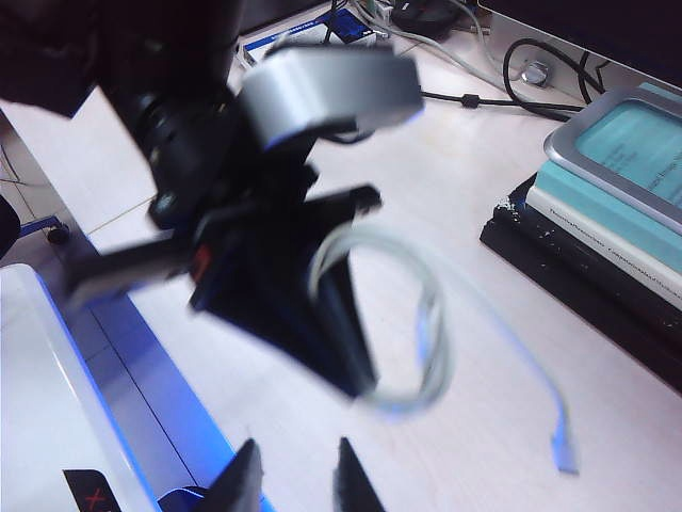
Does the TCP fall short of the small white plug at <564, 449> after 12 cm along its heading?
Yes
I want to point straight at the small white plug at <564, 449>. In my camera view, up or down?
Down
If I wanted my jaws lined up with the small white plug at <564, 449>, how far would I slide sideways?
Right 18.1 cm
